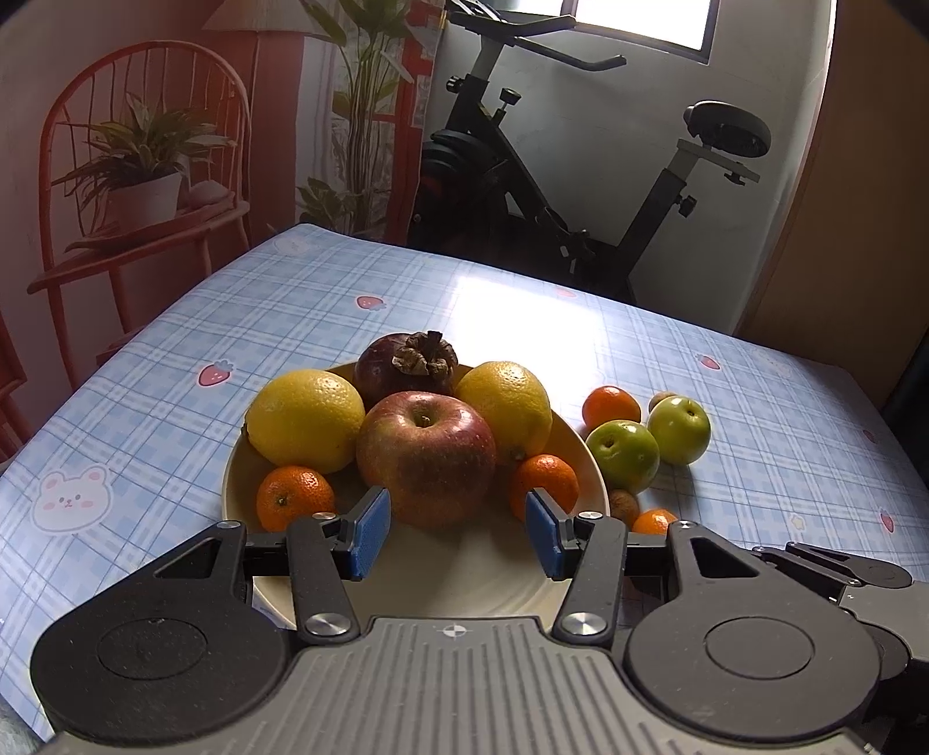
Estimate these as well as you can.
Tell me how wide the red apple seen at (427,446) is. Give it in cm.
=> About 6.0 centimetres, judging by the image.
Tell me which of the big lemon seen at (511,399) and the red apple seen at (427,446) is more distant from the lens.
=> The big lemon is deeper.
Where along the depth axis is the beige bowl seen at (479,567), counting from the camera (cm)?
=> The camera is 19.0 centimetres from the beige bowl seen at (479,567).
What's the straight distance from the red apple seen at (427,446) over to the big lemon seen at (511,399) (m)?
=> Close to 0.061 metres.
